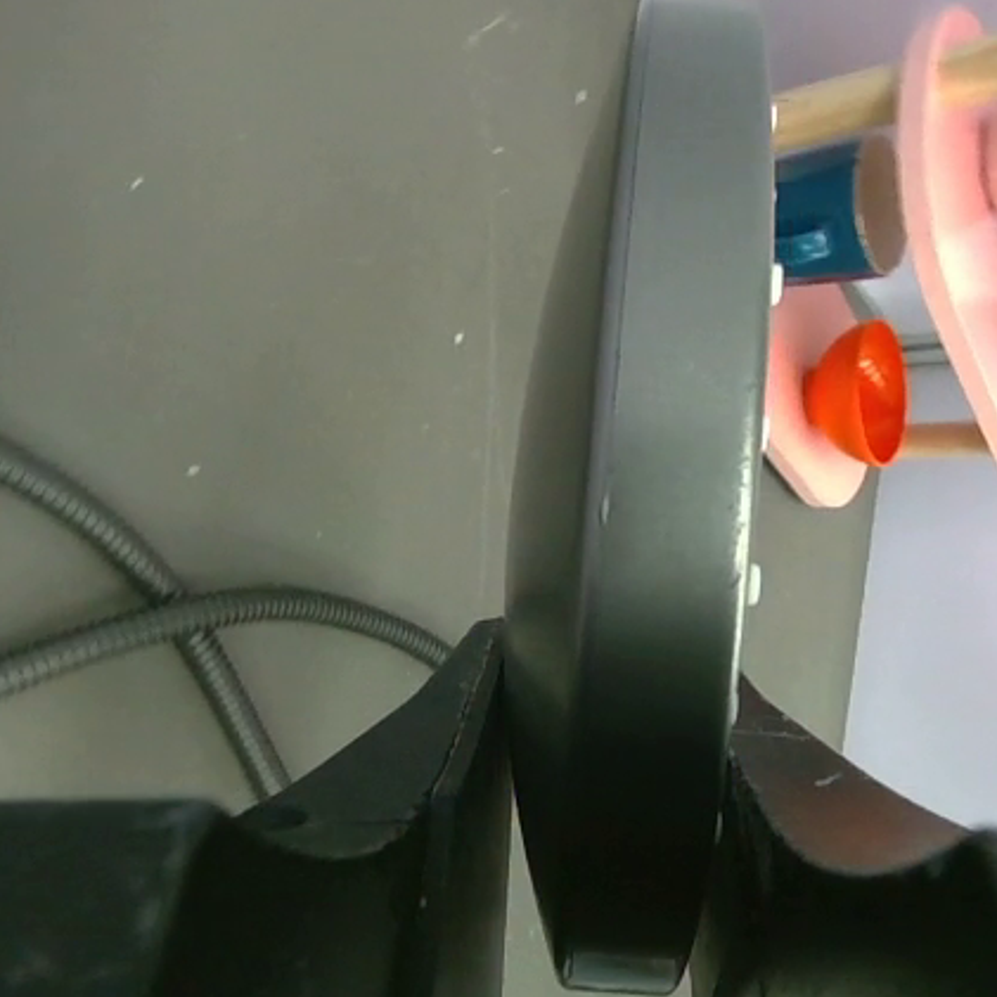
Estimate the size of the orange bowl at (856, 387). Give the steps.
Physical size ≈ 9.7 cm
Edge pixels: (854, 327), (854, 458)
Apparent size = 458 - 327 = 131 px
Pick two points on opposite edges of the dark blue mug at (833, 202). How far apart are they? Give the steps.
Physical size ≈ 7.4 cm
Edge pixels: (828, 151), (843, 280)
Apparent size = √((843 - 828)² + (280 - 151)²) = 130 px
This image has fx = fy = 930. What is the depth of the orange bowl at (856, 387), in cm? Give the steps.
Depth = focal length · physical size / apparent size = 930 · 9.7 / 131 = 68.9 cm
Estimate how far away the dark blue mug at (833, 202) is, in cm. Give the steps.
Depth = focal length · physical size / apparent size = 930 · 7.4 / 130 = 52.9 cm
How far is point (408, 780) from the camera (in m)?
0.084
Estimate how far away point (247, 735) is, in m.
0.361
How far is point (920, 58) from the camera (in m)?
0.459
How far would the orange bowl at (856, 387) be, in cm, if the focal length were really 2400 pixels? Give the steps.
Depth = focal length · physical size / apparent size = 2400 · 9.7 / 131 = 177.7 cm
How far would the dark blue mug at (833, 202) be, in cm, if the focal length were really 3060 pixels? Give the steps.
Depth = focal length · physical size / apparent size = 3060 · 7.4 / 130 = 174.2 cm
